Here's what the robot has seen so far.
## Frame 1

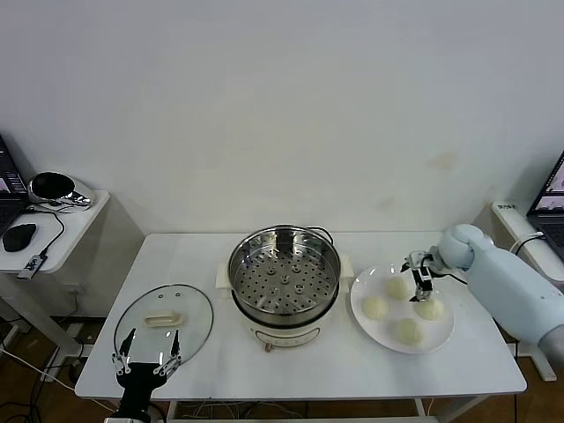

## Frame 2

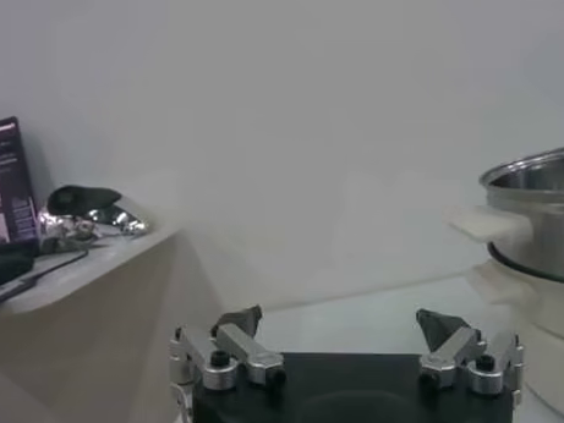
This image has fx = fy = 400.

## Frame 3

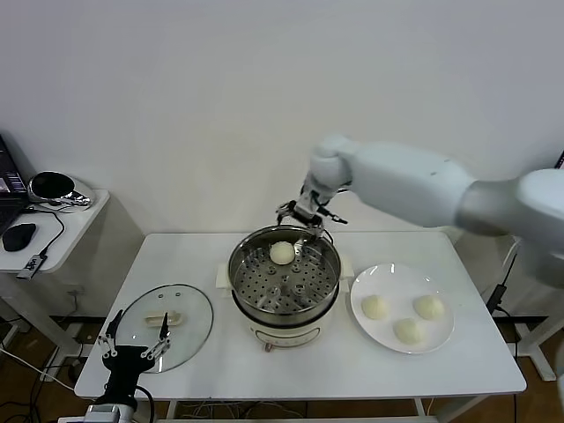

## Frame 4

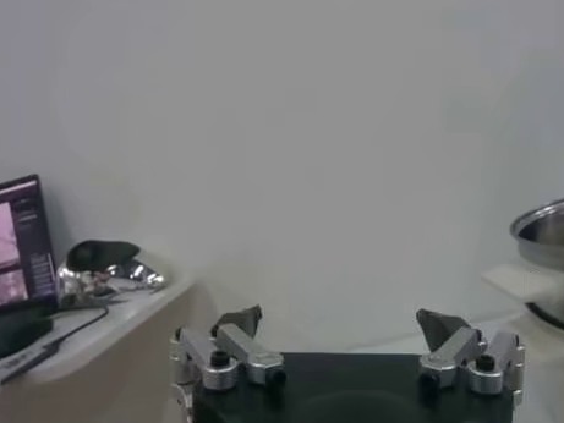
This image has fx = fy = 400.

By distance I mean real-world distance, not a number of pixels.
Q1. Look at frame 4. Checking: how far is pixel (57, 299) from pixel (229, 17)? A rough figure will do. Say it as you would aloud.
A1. Fifty-seven centimetres

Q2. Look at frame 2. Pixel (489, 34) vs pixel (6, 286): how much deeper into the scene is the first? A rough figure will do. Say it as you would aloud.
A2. Ten centimetres

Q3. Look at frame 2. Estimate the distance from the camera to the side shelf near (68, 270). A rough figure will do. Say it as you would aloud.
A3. Fifty-three centimetres

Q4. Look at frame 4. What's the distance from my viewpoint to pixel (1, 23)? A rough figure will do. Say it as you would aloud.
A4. Seventy-seven centimetres

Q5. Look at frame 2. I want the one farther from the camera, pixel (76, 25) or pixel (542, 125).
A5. Pixel (76, 25)

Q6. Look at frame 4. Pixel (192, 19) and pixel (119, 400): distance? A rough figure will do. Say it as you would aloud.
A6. Seventy-three centimetres

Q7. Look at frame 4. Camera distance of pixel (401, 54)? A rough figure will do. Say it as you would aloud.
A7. Sixty-four centimetres

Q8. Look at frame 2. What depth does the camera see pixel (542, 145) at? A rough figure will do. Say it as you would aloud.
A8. Sixty-three centimetres

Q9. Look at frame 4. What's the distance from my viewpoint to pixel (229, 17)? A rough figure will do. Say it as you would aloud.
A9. Sixty-nine centimetres

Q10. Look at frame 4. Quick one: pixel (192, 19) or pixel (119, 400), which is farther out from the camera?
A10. Pixel (119, 400)

